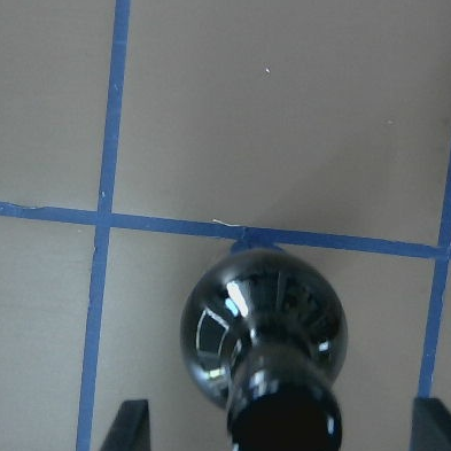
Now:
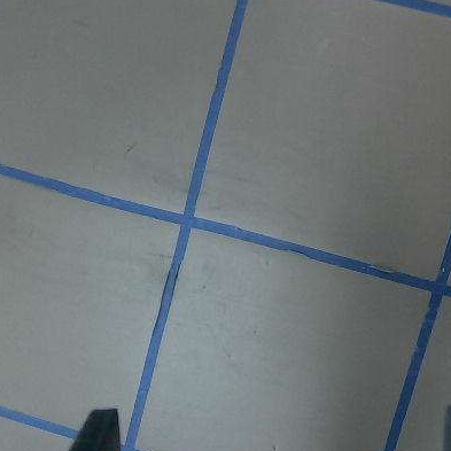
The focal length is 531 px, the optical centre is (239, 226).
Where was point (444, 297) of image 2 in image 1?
[112, 230]
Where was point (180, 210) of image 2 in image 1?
out of view
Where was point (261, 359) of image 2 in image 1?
out of view
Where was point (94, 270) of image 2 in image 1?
out of view
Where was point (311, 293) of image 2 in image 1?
out of view
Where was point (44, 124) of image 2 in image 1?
out of view
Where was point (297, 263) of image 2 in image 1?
out of view
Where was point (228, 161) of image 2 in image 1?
out of view
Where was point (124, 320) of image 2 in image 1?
out of view
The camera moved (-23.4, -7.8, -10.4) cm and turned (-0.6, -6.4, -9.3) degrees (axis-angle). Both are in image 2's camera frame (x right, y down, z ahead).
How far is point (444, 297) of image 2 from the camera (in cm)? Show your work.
In image 1: (112, 230)
Lens distortion: small
Without the rotation = (112, 230) rotated by (0.6, 6.4, 9.3) degrees = (174, 209)
Parallax in x = 174 − 444 = -270 px
Pixels from centre = 174 − 239 = -65 px
Depth = (focal length × move right − pixels from centre × move ahead) ÷ parallax = (531 × (-23.4) − (-65) × (-10.4)) ÷ (-270) = (-12425.4 − 676) ÷ (-270) = -13101.4 ÷ (-270) = 48.5 cm
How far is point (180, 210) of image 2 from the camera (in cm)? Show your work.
In image 1: out of view, so can't triangulate
Depth ≈ 50.4 cm
